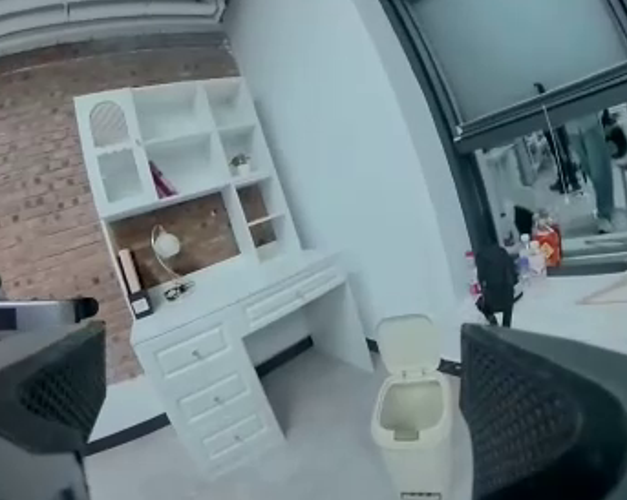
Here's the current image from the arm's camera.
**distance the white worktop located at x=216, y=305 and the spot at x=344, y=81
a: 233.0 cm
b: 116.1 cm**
b

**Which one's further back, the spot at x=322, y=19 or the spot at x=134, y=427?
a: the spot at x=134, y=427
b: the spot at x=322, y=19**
a

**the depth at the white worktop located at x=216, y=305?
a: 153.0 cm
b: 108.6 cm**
b

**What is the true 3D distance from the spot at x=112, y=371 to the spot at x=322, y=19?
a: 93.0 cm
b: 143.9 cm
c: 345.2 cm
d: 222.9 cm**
d

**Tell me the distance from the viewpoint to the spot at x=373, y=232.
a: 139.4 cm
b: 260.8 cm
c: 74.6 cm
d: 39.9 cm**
a

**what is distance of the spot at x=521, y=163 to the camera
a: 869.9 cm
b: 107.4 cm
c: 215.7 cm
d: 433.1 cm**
b

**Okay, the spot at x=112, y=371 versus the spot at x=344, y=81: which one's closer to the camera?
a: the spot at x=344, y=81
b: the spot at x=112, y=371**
a

